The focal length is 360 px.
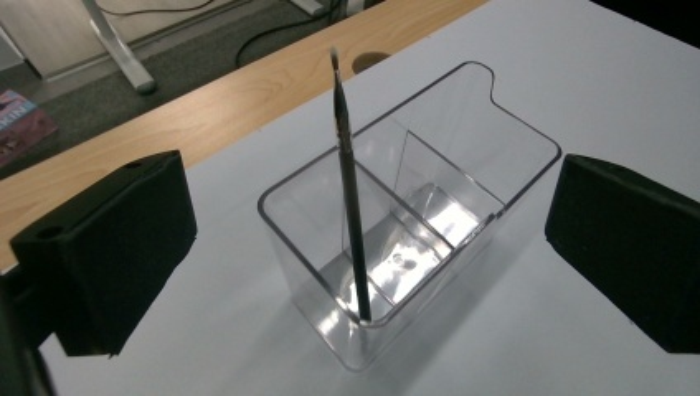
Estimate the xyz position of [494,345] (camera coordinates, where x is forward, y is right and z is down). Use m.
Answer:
(0.200, 0.081, 0.083)

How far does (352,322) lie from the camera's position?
4.23 inches

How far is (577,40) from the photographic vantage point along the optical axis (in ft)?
1.20

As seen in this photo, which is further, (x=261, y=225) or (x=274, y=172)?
(x=274, y=172)

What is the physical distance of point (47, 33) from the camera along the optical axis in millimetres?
1386

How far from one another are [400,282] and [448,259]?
0.10 metres

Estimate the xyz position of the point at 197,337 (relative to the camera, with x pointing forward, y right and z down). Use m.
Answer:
(0.197, -0.085, 0.077)

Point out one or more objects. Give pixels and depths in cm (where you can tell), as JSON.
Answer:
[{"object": "thin dark brush", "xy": [350, 190], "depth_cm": 14.2}, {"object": "clear divided organizer", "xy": [413, 248]}]

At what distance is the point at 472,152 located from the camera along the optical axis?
8.09 inches

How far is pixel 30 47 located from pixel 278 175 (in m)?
1.67

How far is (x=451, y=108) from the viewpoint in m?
0.19

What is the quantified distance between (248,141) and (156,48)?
1380 millimetres

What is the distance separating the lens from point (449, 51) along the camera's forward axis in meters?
0.35

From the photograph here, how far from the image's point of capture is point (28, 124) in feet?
3.43

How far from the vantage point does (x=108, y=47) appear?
129.3 cm

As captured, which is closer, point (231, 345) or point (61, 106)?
point (231, 345)

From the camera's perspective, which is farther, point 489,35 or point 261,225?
point 489,35

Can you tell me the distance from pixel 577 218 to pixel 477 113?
4.70 inches
